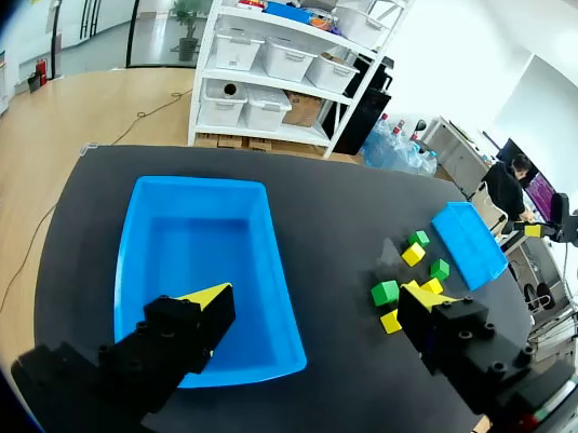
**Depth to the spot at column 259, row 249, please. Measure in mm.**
Its depth is about 280 millimetres.

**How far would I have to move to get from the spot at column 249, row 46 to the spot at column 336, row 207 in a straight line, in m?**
roughly 1.195 metres

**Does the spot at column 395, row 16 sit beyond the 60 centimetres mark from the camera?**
yes

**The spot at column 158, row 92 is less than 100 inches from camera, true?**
yes

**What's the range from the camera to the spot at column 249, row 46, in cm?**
Close to 104.2 centimetres.

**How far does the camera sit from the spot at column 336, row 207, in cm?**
I'd estimate 42.2 centimetres.

